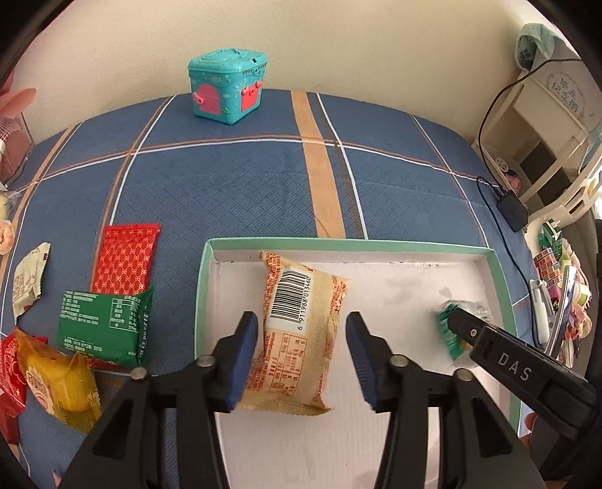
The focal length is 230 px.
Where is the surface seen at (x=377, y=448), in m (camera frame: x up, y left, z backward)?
(-0.144, -0.059, -0.123)

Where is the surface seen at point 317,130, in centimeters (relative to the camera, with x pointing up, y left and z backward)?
(15.8, -2.2, -25.4)

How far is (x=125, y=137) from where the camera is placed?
0.20 metres

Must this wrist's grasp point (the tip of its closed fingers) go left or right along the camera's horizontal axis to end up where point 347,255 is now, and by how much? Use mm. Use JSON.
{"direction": "right", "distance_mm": 36}

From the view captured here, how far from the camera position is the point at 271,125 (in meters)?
0.25

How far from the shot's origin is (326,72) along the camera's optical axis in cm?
30.6

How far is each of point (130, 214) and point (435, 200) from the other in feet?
1.09

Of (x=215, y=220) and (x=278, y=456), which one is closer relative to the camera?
(x=278, y=456)

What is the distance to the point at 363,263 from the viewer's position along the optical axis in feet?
0.60

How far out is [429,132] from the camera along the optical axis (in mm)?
342

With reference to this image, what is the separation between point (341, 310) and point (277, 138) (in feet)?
0.64

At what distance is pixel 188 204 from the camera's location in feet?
0.59

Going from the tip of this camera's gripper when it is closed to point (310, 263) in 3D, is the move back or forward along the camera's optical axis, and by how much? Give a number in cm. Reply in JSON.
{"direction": "forward", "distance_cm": 4.2}

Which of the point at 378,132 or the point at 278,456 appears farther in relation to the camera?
the point at 378,132

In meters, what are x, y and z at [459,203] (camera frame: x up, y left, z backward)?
(0.076, -0.221, -0.260)

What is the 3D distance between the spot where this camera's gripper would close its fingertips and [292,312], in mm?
10

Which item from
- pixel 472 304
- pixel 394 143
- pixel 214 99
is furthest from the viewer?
pixel 394 143

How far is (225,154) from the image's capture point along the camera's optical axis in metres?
0.21

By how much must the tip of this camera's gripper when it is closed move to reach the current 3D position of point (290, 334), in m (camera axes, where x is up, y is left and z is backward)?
(-0.005, 0.005, 0.015)

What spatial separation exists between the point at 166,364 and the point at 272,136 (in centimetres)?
24.5

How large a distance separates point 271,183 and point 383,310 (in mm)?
147

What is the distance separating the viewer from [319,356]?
0.380 ft

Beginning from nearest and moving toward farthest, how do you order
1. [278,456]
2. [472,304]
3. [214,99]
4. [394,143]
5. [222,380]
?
1. [222,380]
2. [278,456]
3. [472,304]
4. [214,99]
5. [394,143]

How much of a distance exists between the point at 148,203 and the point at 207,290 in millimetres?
112

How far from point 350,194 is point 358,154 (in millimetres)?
72

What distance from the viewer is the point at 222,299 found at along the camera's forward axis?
0.15 metres

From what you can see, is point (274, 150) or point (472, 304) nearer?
point (472, 304)
